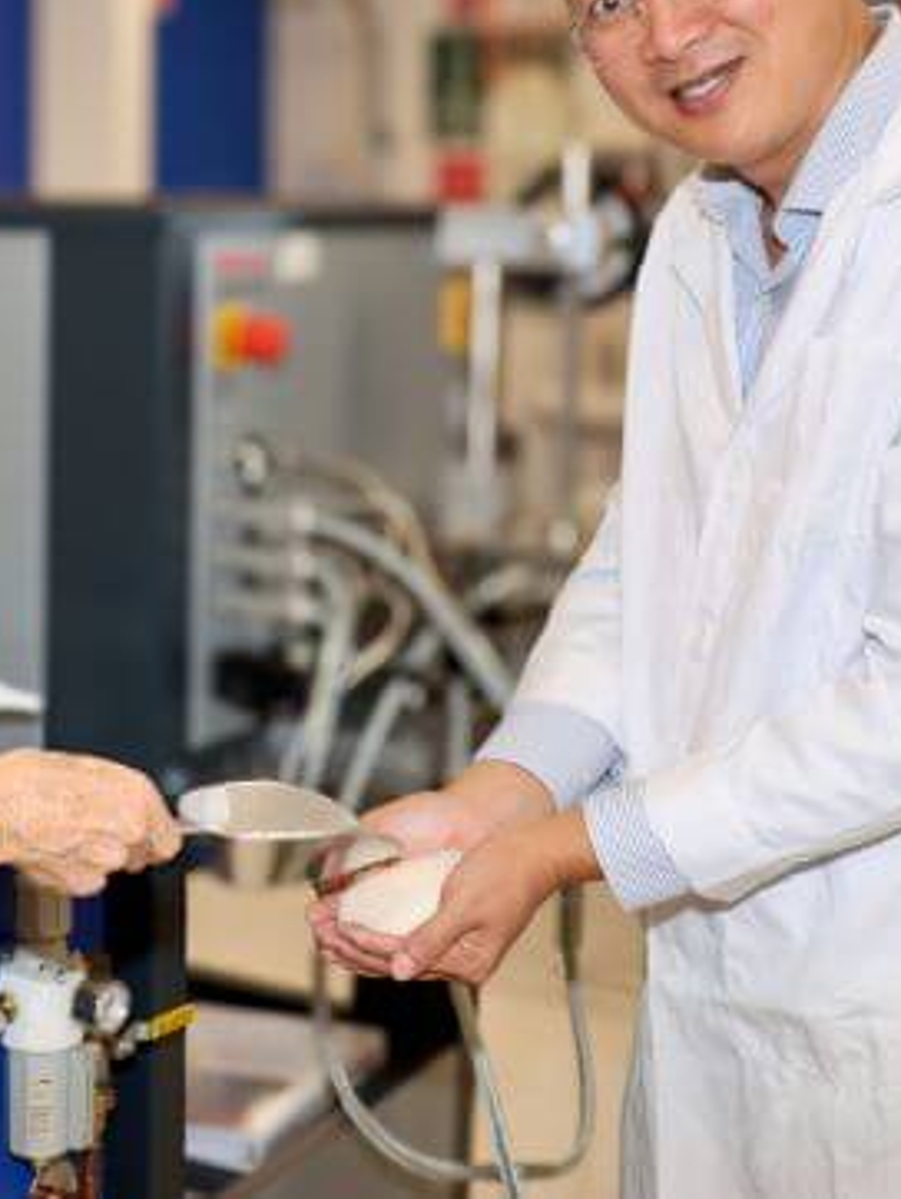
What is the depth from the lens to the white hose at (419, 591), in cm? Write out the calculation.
Edges: (317, 511), (513, 692)
Real size across the view ~ 29.8 cm
Apparent size = sqrt((513 - 317)**2 + (692 - 511)**2) = 267 px
Focal length ~ 2090 px
Depth = focal length * real size / apparent size = 2090 * 29.8 / 267 = 233.3 cm
